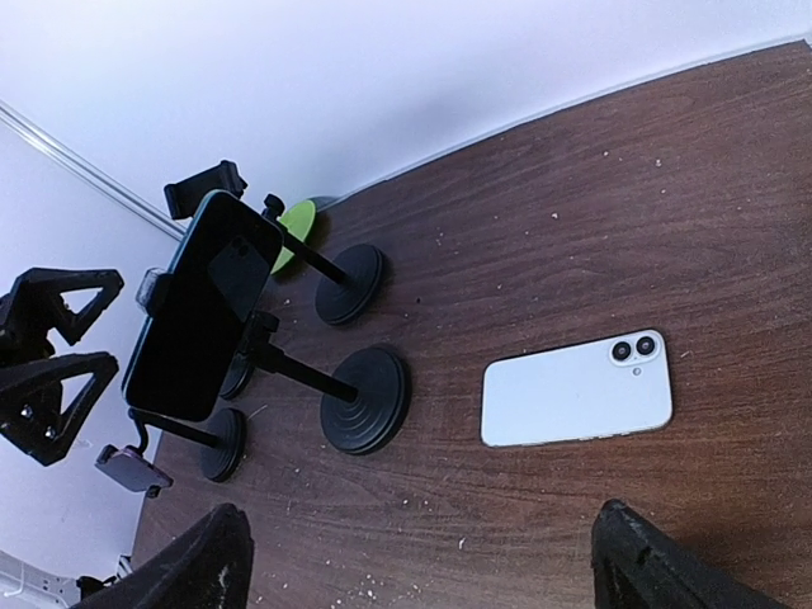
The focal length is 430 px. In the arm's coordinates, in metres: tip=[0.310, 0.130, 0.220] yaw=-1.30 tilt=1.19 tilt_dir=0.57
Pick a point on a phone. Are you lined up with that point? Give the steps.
Phone: pixel (604, 387)
Going straight down, the gripper lands at: (616, 548)
Error right in the picture ~ 0.016 m (as if seen from straight overhead; perspective puts the point's pixel left of the landing spot)
Error up in the picture ~ 0.110 m
Picture right, in the arm's axes = (cos(yaw), sin(yaw)) = (cos(-1.30), sin(-1.30)) = (0.267, -0.964)
Picture up, in the arm's axes = (-sin(yaw), cos(yaw)) = (0.964, 0.267)
Move = error right * picture right + error up * picture up = 0.016 * (0.267, -0.964) + 0.110 * (0.964, 0.267) = (0.110, 0.014) m
Goal = tip + move = (0.310, 0.130) + (0.110, 0.014) = (0.420, 0.144) m
Distance to move = sqrt(0.110**2 + 0.014**2) = 0.111 m
Lined up (within 0.02 m)? 0.111 >= 0.02, so no
